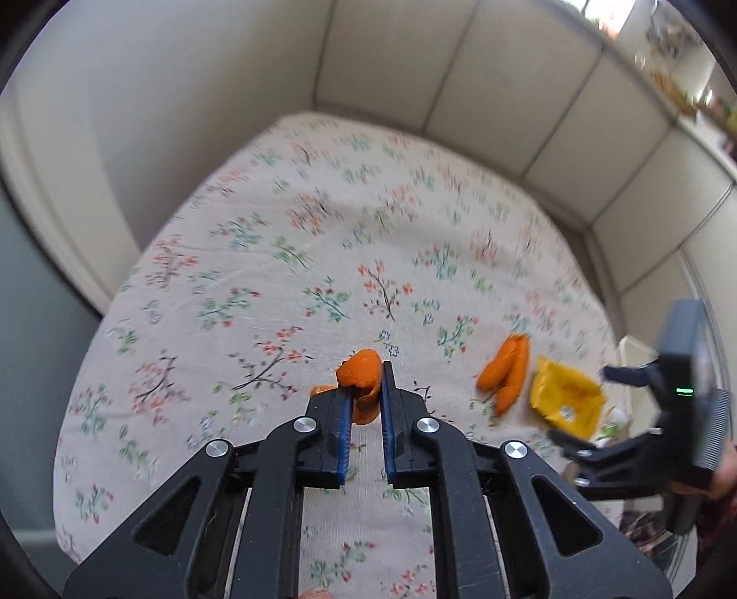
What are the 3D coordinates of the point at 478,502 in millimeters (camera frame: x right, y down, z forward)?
(23, 42, 45)

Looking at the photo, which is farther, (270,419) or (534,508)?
(270,419)

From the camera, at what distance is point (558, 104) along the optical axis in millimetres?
585

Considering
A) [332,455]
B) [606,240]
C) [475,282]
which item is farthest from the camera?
[606,240]

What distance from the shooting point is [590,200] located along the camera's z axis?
0.824 m

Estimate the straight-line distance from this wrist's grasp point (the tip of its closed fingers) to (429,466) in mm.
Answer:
69

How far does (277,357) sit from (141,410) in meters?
0.121

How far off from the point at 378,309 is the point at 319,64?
0.909 m

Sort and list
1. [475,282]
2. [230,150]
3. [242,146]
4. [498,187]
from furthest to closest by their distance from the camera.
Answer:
[242,146] > [230,150] > [498,187] > [475,282]

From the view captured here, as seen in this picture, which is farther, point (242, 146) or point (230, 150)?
point (242, 146)

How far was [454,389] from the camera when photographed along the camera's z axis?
8.77 inches

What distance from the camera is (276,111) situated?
60.4 cm

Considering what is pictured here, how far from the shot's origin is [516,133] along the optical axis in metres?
0.734

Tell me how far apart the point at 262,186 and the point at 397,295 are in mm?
185

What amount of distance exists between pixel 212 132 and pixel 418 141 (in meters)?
0.375

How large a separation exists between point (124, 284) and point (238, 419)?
0.555ft

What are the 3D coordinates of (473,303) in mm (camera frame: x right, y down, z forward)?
(106, 2, 273)

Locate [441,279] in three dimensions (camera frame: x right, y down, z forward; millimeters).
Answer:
(74, -22, 279)

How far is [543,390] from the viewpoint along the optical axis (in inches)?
8.94

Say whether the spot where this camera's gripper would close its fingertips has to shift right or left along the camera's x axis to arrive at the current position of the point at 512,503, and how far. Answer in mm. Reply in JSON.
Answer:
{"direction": "right", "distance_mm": 33}

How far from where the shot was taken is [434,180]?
34.5 cm

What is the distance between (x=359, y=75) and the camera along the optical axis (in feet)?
2.295

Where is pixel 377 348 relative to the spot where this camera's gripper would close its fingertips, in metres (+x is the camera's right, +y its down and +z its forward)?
(0.008, 0.002, 0.095)

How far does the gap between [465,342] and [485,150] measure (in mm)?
873

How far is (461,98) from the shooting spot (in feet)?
2.277

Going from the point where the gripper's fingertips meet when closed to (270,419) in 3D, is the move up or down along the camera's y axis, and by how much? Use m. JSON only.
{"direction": "down", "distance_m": 0.047}

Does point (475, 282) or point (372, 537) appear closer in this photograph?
point (372, 537)
